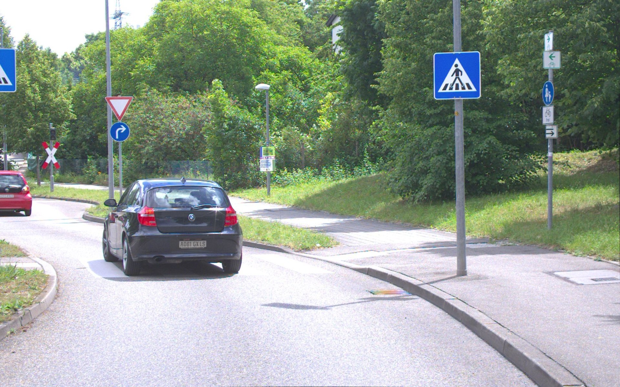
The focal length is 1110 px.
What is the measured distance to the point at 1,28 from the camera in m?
62.5

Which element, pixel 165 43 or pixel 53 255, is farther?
pixel 165 43

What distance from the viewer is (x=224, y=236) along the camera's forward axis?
609 inches

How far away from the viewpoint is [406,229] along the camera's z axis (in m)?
24.4

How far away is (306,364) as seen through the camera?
346 inches

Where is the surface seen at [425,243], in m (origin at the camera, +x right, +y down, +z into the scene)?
(2.16, 0.99, 20.37)

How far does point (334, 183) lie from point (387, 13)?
6.85 metres

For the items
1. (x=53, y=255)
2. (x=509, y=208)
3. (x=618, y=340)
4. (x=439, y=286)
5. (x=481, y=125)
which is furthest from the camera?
(x=481, y=125)

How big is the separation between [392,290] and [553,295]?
2.78m

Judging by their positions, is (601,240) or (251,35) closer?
(601,240)

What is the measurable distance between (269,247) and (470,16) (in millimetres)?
8404

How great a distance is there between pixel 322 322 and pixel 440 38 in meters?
16.3

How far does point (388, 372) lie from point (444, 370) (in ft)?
1.57

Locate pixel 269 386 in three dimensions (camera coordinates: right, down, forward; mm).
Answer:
(-271, 1391, 7849)

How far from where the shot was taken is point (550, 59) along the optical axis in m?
20.6

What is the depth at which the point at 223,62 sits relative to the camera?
59.4m

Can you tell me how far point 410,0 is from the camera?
27636 millimetres

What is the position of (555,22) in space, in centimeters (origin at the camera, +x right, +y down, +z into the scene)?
(475, -319, 2126)

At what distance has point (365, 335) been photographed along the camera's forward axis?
34.7 ft

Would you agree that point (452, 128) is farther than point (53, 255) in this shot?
Yes

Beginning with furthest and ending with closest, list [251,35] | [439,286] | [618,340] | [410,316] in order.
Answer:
[251,35]
[439,286]
[410,316]
[618,340]

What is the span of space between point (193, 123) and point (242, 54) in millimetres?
9426

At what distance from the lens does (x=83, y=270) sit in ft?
55.8
